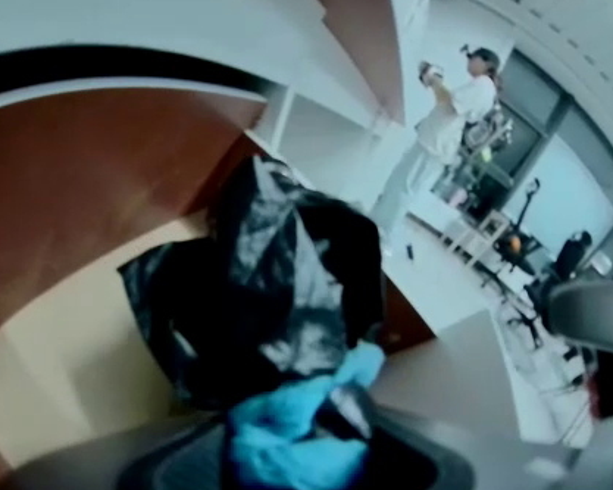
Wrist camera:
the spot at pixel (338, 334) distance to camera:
7 cm
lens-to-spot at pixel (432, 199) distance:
244 cm
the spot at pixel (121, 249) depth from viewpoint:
15 cm
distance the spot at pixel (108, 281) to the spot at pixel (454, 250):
296 cm
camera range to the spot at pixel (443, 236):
248 cm
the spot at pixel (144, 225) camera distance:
17 cm
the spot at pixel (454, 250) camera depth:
240 cm
